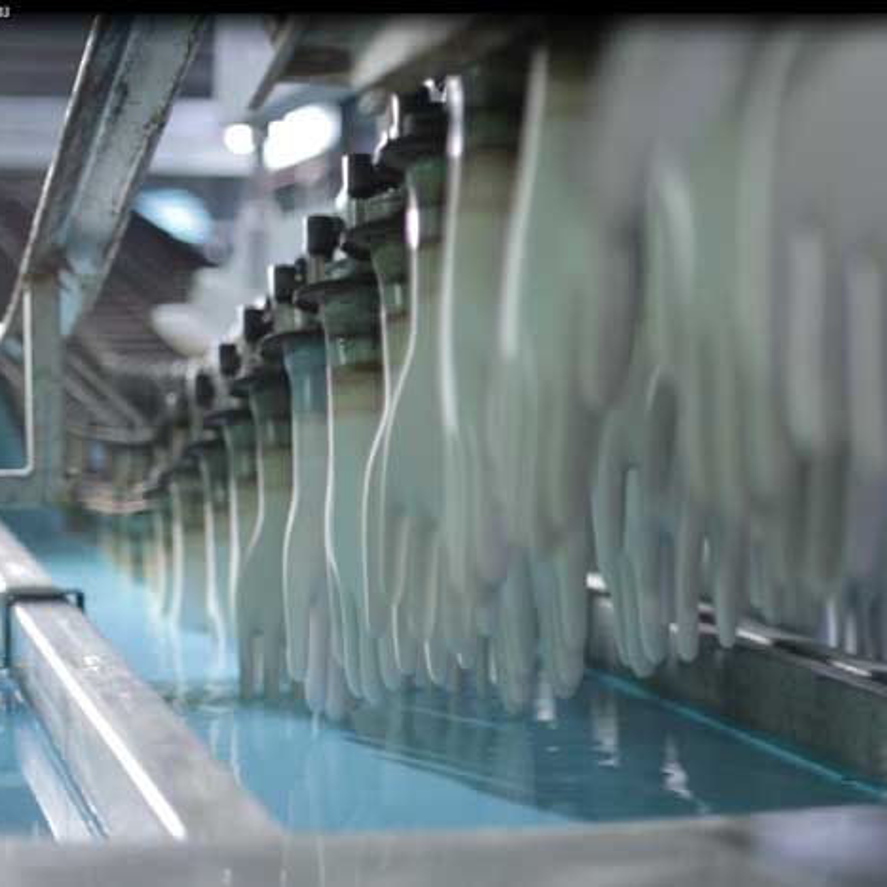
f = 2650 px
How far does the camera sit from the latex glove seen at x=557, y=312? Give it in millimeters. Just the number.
1486
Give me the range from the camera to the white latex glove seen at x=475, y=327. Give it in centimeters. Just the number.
164.1
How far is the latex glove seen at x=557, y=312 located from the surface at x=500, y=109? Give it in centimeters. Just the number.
21.3
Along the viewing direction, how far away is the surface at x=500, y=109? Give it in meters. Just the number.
1.644
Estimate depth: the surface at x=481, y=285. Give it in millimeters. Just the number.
1650
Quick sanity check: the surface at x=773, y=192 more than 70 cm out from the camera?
Yes.
